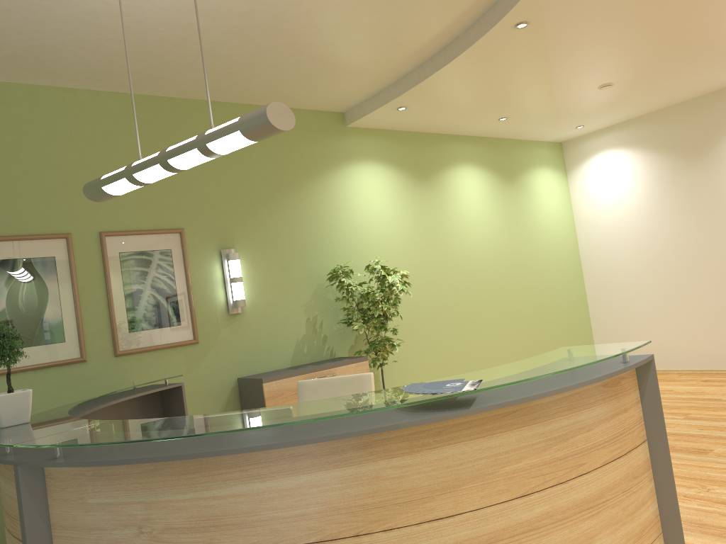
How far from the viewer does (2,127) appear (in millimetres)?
4673

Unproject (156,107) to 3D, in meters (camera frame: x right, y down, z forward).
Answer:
(-1.78, -1.42, 5.42)

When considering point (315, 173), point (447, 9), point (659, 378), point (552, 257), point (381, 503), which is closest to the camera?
point (381, 503)

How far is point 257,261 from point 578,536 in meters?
4.11

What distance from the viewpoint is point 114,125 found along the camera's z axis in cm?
518

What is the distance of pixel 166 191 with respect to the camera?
5383 mm

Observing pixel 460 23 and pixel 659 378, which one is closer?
pixel 460 23

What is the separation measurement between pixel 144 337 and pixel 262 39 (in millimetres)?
2522

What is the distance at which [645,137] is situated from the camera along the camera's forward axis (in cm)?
812

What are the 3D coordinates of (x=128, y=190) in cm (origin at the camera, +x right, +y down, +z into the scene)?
(-127, -44, 340)

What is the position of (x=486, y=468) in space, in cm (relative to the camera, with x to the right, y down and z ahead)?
(42, 67, 215)

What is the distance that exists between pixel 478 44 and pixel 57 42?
10.0ft

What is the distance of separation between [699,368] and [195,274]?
6238mm

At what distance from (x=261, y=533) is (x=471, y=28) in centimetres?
416

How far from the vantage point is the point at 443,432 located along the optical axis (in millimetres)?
2111

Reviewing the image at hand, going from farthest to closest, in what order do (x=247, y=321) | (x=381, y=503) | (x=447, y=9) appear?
1. (x=247, y=321)
2. (x=447, y=9)
3. (x=381, y=503)

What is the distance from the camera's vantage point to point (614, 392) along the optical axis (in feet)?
8.22

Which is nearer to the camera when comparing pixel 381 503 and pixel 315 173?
pixel 381 503

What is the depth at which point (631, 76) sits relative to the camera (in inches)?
250

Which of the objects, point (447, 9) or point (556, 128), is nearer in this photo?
point (447, 9)

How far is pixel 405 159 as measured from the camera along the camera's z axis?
23.5 ft

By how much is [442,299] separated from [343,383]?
3.56 meters

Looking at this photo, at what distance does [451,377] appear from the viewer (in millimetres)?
2460
